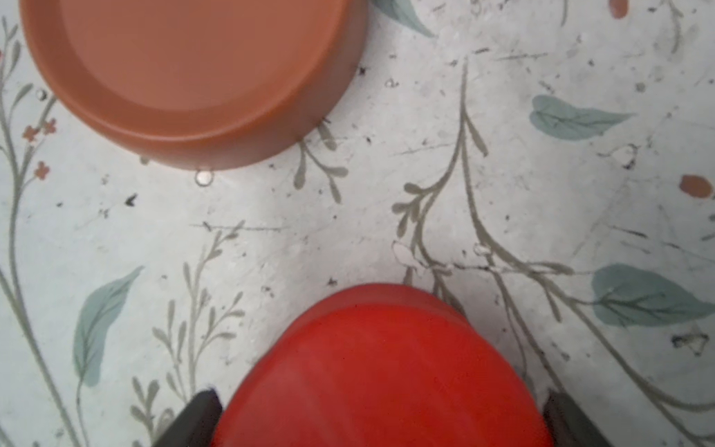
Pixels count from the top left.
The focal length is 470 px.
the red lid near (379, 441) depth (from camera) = 85 mm
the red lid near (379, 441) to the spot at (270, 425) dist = 19 mm
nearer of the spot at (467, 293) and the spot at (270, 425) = the spot at (270, 425)
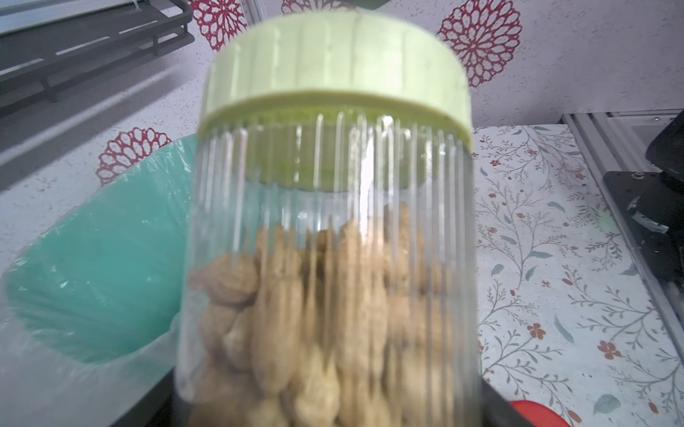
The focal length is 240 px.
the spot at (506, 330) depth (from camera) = 324 mm
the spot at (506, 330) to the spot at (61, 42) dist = 669 mm
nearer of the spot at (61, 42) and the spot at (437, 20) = the spot at (61, 42)
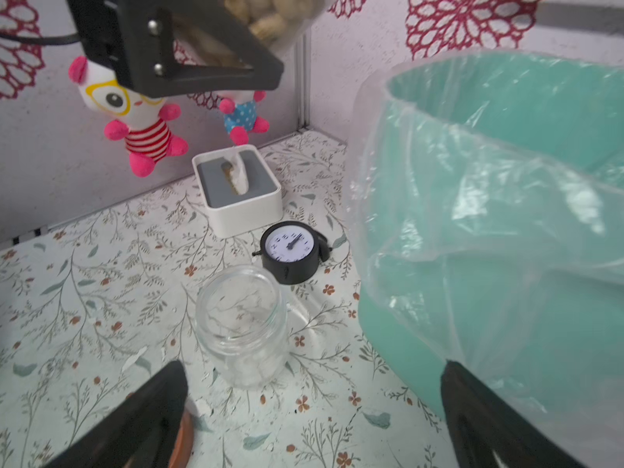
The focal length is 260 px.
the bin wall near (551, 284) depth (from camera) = 109 mm
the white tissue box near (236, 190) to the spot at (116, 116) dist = 222 mm
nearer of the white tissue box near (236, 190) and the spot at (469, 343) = the spot at (469, 343)
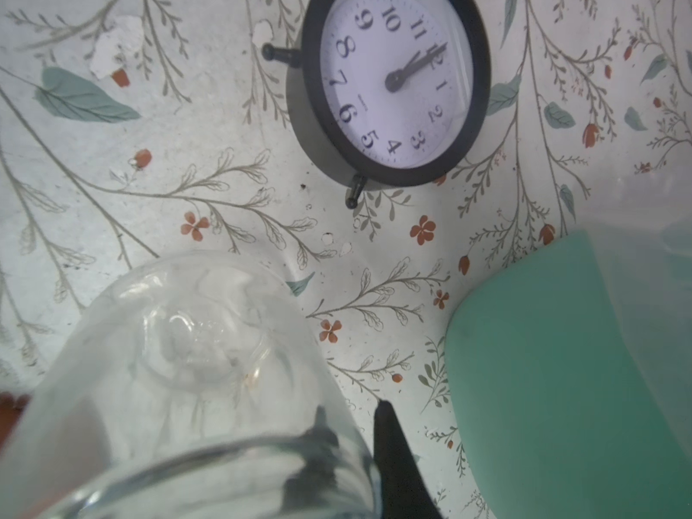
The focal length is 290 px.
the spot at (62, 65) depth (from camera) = 116 mm
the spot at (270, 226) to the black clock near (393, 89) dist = 84 mm
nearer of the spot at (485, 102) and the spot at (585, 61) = the spot at (485, 102)
